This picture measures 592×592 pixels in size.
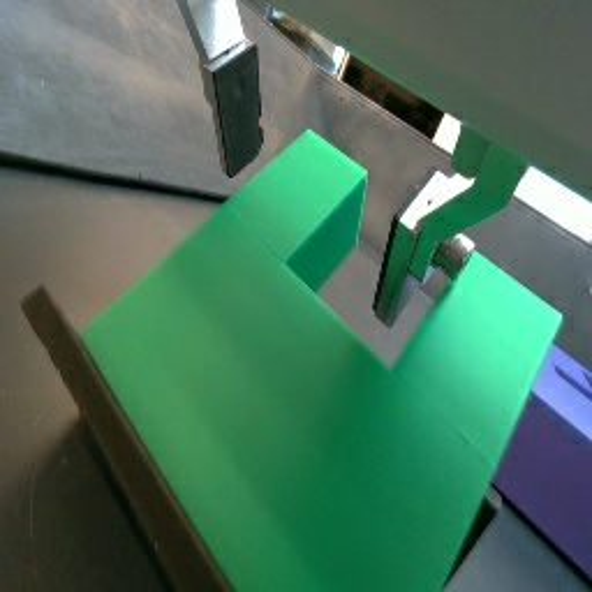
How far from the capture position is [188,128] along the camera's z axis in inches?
13.02

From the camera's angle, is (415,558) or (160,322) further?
(160,322)

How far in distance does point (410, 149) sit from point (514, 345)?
0.490 m

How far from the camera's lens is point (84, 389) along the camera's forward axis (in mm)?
86

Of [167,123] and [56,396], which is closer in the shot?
[56,396]

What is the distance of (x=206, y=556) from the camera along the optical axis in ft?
0.231

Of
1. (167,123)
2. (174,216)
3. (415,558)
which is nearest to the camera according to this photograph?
(415,558)

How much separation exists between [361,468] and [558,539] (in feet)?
0.629

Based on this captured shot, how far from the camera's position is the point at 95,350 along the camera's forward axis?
0.105 meters

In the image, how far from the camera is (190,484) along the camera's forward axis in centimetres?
8.6

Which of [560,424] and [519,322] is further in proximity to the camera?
[560,424]

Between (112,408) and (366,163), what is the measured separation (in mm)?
543

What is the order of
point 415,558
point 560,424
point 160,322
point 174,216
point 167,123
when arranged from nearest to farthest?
point 415,558 < point 160,322 < point 560,424 < point 174,216 < point 167,123

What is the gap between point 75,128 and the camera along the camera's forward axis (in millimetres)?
241

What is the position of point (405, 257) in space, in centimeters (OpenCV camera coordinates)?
(3.6, -0.9, 11.3)

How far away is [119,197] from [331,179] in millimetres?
181

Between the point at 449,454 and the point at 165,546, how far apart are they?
0.068 meters

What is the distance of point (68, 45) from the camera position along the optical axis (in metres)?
0.248

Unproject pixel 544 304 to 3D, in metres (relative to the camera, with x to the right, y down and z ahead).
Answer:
(0.081, 0.002, 0.114)

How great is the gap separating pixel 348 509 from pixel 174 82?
0.327m

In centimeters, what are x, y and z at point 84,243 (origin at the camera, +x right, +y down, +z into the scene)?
(-11.1, -2.1, 19.5)

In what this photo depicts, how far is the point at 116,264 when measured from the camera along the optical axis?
197 mm

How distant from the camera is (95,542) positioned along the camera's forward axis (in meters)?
0.098
